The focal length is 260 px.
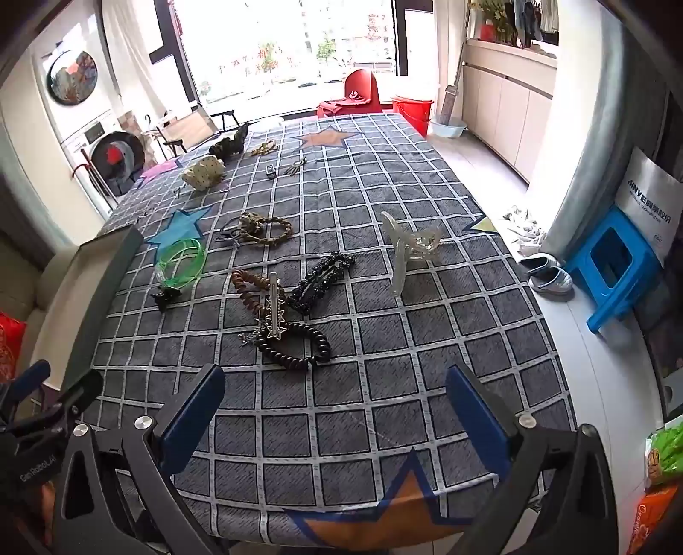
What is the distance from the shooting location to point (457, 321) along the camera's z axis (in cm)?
21.1

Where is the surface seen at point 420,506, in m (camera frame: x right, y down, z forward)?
(0.060, 0.148, 0.129)

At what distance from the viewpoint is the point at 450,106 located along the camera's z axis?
1.50m

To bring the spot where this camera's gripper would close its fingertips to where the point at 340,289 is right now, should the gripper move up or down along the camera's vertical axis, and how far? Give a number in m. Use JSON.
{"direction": "up", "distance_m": 0.039}

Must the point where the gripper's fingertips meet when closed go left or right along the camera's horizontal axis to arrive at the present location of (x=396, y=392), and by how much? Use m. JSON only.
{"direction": "right", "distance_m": 0.046}

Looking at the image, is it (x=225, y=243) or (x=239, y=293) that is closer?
(x=239, y=293)

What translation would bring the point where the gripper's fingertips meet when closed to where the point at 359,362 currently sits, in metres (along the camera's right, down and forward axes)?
(0.019, 0.020, 0.075)

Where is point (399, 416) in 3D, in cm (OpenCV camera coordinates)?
(4.8, 9.2, 17.4)

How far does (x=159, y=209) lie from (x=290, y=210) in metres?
0.29

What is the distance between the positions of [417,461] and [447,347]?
0.314ft

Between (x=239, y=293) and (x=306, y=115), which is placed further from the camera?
(x=306, y=115)

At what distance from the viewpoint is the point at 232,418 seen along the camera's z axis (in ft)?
0.60

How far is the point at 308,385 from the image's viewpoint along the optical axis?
0.20 m

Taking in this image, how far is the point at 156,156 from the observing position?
1552 millimetres

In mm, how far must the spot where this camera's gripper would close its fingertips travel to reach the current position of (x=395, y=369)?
86

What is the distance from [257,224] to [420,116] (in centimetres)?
183.8

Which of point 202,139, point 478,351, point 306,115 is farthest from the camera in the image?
point 306,115

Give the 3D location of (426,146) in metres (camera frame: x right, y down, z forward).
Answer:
(0.174, -0.272, 0.416)

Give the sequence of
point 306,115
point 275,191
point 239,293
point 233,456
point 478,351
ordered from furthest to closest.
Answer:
point 306,115, point 275,191, point 239,293, point 478,351, point 233,456

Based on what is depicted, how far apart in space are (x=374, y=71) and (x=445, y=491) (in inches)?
93.24

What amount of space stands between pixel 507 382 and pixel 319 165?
1.307 feet

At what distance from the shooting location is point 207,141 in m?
1.49

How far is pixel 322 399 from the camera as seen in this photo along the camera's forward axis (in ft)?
0.62

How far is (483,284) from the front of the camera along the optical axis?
0.23m

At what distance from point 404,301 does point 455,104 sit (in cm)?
215.6

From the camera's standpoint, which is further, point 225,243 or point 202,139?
point 202,139

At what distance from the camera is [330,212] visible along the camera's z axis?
317mm
